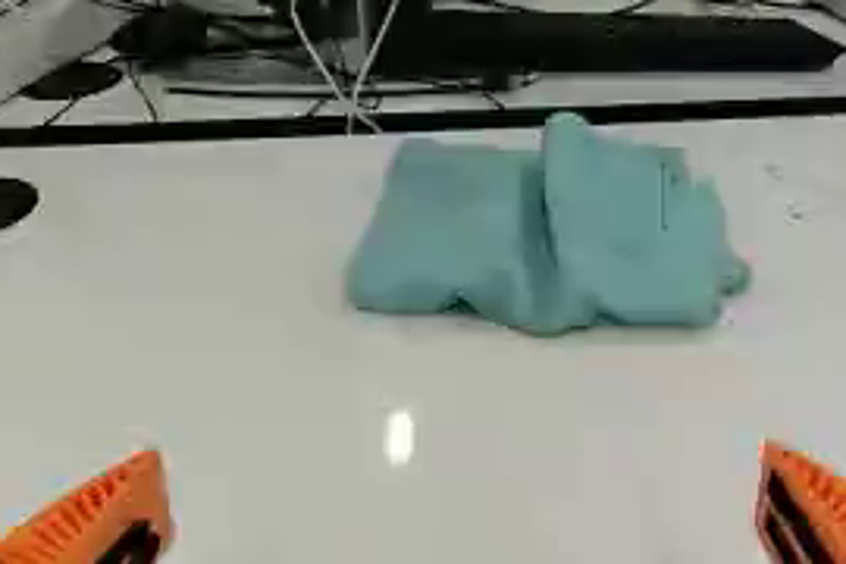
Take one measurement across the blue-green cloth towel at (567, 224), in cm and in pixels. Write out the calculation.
Actual size ≈ 22.2 cm
Edges: (371, 224), (722, 224)
Size in pixels = 722 − 371 = 351 px
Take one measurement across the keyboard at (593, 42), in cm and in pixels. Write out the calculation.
Actual size ≈ 42.6 cm
Edges: (386, 42), (838, 42)
Size in pixels = 838 − 386 = 452 px
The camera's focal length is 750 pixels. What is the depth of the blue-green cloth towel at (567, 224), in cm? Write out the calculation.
Distance = focal length × actual size ÷ size in pixels = 750 × 22.2 ÷ 351 = 47.4 cm
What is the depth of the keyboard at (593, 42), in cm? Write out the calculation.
Distance = focal length × actual size ÷ size in pixels = 750 × 42.6 ÷ 452 = 70.7 cm
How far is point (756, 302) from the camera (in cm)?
43.5
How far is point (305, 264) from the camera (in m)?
0.449
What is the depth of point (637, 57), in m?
0.696
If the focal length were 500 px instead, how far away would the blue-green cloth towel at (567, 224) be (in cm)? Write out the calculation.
Distance = focal length × actual size ÷ size in pixels = 500 × 22.2 ÷ 351 = 31.6 cm
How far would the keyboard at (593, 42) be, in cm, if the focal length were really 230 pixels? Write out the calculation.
Distance = focal length × actual size ÷ size in pixels = 230 × 42.6 ÷ 452 = 21.7 cm
